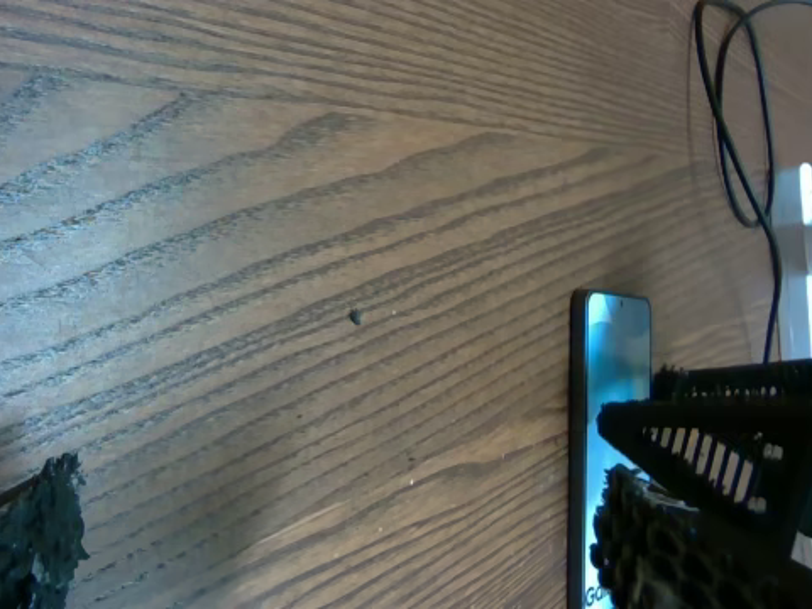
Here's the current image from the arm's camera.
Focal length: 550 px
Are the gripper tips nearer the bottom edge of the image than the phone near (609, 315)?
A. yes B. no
A
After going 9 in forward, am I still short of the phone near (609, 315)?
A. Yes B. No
B
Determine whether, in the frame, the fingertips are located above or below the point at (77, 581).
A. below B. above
B
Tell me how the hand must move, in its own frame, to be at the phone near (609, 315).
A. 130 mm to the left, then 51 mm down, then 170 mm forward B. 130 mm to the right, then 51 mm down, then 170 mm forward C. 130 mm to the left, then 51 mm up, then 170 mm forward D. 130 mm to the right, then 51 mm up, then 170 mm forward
B
